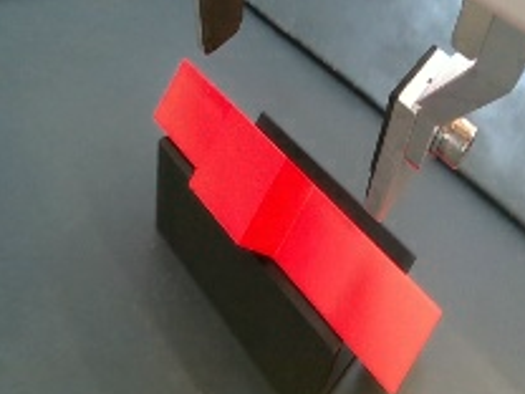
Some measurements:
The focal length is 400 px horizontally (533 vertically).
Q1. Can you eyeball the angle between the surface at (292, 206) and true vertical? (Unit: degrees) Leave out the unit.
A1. 1

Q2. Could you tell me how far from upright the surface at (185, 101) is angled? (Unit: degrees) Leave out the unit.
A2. 40

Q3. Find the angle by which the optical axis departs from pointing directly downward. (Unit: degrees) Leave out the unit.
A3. 50

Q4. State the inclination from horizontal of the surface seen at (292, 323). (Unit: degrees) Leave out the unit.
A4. 90

